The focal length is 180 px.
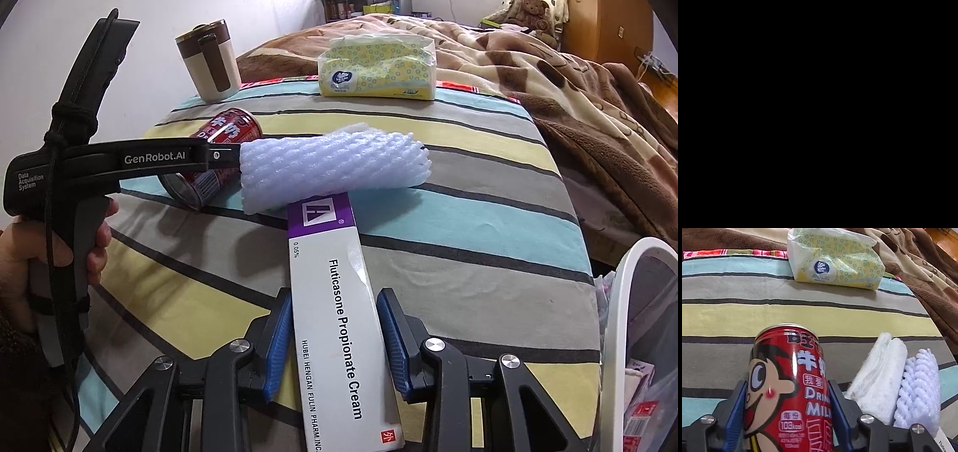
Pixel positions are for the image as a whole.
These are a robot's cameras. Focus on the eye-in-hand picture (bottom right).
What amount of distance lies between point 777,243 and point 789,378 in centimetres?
39.5

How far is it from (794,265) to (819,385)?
0.166 metres

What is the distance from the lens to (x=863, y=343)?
192 millimetres

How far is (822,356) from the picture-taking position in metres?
0.119

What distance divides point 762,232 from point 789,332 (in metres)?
0.423

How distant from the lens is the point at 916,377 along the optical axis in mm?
138

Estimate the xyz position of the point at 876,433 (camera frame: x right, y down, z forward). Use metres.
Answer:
(0.027, 0.041, 0.071)

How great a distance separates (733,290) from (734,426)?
154 millimetres

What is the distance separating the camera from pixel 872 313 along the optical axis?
0.233m

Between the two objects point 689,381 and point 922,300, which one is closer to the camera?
point 689,381

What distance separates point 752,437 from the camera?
77 mm

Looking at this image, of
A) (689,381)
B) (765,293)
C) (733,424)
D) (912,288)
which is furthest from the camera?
(912,288)

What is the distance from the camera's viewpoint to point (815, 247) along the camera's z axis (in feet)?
0.712

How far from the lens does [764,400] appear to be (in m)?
0.087

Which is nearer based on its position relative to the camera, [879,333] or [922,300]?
[879,333]

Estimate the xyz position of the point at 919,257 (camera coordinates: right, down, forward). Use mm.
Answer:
(542, -418, 777)

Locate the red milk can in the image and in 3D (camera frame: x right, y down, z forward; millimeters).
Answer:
[789, 405], at (-15, 33, 85)

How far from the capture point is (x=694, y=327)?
13.6cm
